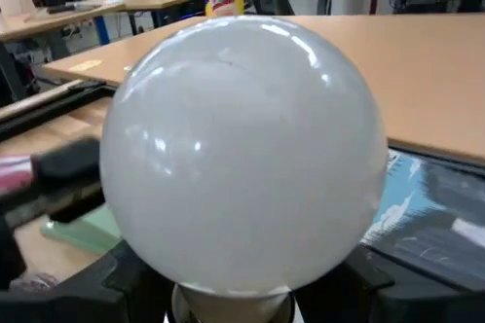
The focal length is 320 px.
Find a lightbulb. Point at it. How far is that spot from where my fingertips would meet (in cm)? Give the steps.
Where the fingertips would meet: at (233, 228), depth ≈ 10.9 cm
Lightbulb: at (242, 155), depth ≈ 5.6 cm
Forward = object depth − fingertip depth = 5.6 − 10.9 = -5.3 cm
Right of the fingertips ≈ -0.3 cm
Down from the fingertips ≈ -2.2 cm
Straight-line distance = √(forward² + right² + down²) = √((-5.3)² + (-0.3)² + (-2.2)²) = 5.7 cm
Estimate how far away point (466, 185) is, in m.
0.268
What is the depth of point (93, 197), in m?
0.185
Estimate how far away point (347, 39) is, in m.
0.800
